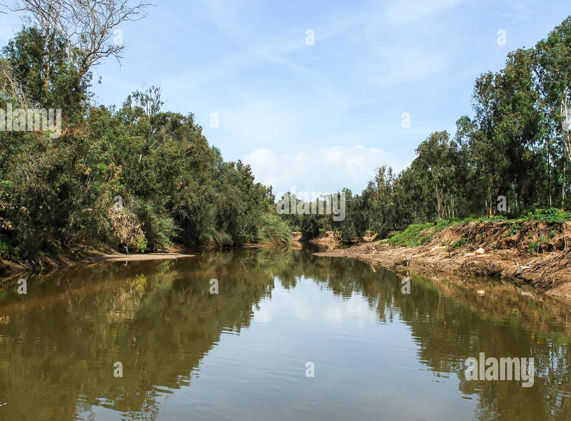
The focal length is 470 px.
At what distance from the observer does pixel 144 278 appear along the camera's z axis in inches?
1051

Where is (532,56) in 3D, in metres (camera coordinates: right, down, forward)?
(18.42, -11.44, 34.54)

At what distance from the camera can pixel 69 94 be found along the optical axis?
29.9 m

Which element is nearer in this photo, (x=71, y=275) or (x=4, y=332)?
(x=4, y=332)

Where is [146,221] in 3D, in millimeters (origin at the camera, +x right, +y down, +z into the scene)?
(-12826, 1140, 44085)

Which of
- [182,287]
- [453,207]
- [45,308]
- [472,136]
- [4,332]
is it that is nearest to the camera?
[4,332]

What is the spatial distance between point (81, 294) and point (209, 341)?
32.6 ft

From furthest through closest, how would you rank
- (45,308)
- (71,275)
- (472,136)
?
(472,136)
(71,275)
(45,308)

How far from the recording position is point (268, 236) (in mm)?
79967

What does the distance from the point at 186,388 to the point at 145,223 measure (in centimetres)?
3777

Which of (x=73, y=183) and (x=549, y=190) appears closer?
(x=73, y=183)

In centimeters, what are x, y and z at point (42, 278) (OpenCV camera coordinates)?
(-1264, 358, 2502)

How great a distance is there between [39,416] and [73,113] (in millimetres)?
26380

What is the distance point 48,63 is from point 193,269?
1573 cm

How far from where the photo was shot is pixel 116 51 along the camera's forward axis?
30.3 m

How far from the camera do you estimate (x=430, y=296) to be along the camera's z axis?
20.2 metres

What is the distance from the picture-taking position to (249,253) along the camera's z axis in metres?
58.8

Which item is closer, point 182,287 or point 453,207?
point 182,287

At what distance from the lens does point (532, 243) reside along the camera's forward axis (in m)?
26.1

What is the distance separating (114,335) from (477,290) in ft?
53.7

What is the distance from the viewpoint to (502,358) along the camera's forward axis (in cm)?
994

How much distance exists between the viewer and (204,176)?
5750cm

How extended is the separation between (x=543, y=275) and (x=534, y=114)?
17122mm
